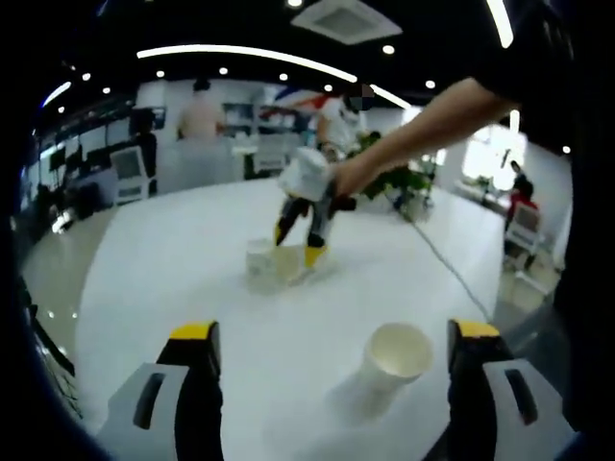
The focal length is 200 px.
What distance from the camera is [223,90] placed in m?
3.437

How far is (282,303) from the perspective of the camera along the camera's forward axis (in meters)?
0.342

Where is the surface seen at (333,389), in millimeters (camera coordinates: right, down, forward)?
(6, 200, 213)

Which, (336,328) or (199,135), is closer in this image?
(336,328)

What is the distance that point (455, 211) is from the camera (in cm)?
110.3

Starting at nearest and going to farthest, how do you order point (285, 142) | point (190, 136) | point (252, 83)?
point (190, 136)
point (285, 142)
point (252, 83)

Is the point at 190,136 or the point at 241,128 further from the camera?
the point at 241,128

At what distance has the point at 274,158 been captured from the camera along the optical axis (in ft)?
9.048

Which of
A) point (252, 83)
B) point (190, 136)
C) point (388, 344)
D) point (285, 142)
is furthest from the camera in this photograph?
point (252, 83)

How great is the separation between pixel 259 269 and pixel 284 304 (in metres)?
0.076

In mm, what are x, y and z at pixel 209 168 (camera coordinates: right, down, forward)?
(-636, -359, 905)

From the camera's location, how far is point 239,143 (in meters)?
4.273

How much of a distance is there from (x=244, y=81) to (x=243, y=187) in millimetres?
4791

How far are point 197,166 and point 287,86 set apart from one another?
5124 millimetres

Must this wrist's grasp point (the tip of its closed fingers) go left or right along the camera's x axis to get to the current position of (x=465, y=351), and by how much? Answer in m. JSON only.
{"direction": "right", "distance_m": 0.062}

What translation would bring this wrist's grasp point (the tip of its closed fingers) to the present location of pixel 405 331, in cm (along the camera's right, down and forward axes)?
(8.8, 5.7, 7.8)

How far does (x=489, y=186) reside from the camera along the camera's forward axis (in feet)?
7.726

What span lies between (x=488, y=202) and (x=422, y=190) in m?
2.577

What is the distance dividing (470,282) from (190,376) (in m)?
0.604

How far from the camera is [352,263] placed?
19.01 inches

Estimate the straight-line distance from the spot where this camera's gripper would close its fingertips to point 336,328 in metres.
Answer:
0.210

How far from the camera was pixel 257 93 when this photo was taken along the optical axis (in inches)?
157.69

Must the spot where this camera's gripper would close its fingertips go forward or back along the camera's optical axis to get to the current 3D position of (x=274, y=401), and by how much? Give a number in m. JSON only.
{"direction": "forward", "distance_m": 0.060}

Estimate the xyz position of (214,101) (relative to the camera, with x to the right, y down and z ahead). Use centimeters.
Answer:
(-132.3, -156.0, 170.4)

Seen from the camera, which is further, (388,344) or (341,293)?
(341,293)

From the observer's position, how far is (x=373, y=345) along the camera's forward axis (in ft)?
0.603

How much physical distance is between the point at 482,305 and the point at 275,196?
843mm
